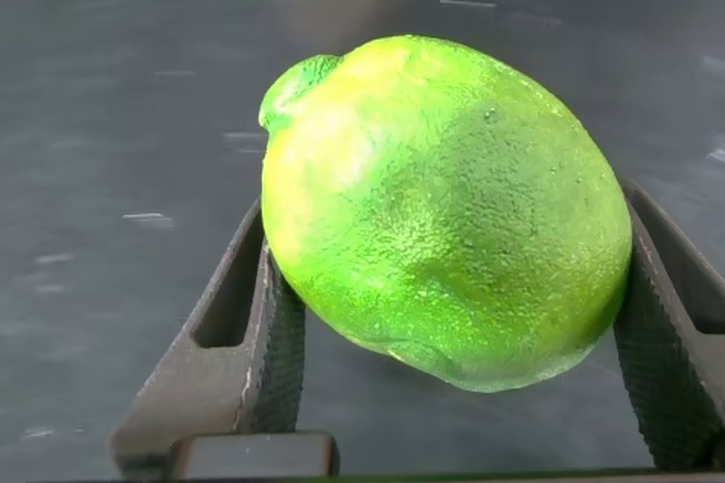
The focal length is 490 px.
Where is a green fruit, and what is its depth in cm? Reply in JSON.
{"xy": [448, 226], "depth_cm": 7.3}
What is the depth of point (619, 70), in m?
0.17
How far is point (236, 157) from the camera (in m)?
0.16
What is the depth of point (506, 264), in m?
0.08
